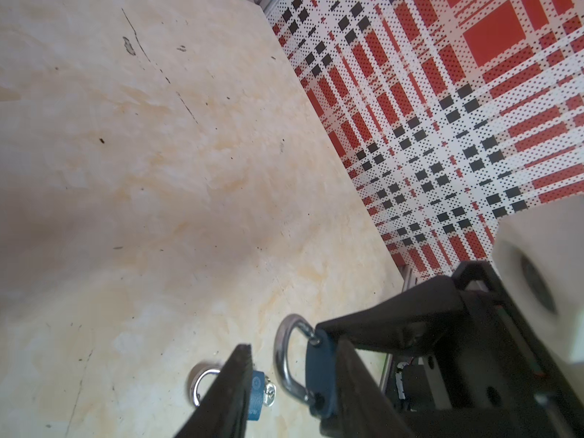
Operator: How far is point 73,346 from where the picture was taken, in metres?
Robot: 0.170 metres
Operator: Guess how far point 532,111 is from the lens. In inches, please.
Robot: 17.7 inches
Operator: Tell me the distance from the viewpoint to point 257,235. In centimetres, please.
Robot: 32.2 centimetres
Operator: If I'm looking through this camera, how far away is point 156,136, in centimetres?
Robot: 26.6 centimetres
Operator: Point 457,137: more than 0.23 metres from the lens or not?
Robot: yes
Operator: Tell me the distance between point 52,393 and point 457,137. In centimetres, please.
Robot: 67.3 centimetres
